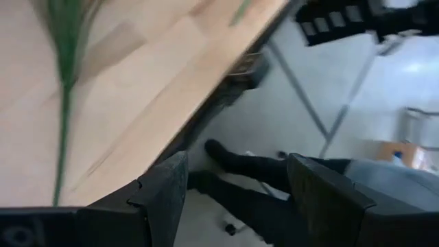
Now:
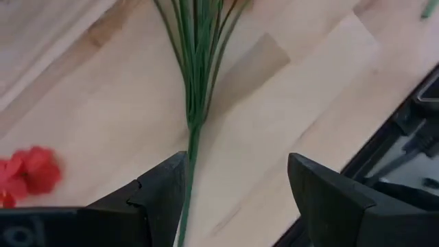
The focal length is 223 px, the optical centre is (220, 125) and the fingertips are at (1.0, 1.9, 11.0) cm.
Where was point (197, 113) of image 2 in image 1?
[69, 73]
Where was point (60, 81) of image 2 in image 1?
out of view
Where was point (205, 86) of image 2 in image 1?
[74, 51]
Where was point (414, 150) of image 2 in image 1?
[223, 104]
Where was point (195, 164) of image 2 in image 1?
[70, 118]
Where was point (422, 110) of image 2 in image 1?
[230, 82]
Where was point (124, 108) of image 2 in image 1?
out of view
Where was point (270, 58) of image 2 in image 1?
[130, 38]
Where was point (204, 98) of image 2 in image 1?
[75, 62]
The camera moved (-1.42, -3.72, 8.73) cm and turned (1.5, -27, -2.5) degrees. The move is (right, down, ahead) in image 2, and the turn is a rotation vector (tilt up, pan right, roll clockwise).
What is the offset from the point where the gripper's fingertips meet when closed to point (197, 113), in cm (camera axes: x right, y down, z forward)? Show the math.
Same point in image 1: (69, 73)
Lens distortion: small
Corrected for the turn = (69, 73) rotated by (-1.5, 27, 2.5) degrees = (194, 84)
Parallax in y = 84 - 113 = -29 px
Pixels from centre = 84 - 125 = -41 px
Depth = (focal length * move down - pixels from centre * move ahead) / parallax = (223 * (-3.72) - (-41) * 8.73) / (-29) = (-829.56 - (-357.93)) / (-29) = -471.63 / (-29) = 16.3 cm
Right of the camera = (x - centre x) * depth / focal length = (197 - 220) * 16.3 / 223 = -1.7 cm
Down from the camera = (y - centre y) * depth / focal length = (113 - 125) * 16.3 / 223 = -0.9 cm
From the fingertips = (right, down, depth) - fingertips = (-1.7, -0.9, 16.3) - (1.0, 1.9, 11.0) = (-2.7, -2.8, 5.3) cm
Between the fingers? no
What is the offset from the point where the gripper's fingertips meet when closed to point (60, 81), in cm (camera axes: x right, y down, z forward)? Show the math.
Same point in image 1: out of view, so can't triangulate
Depth by eye ~ 16.1 cm
Right of the camera ~ -11.8 cm
Down from the camera ~ -3.2 cm
From the fingertips = (right, down, depth) - fingertips = (-11.8, -3.2, 16.1) - (1.0, 1.9, 11.0) = (-12.8, -5.1, 5.1) cm
Between the fingers? no
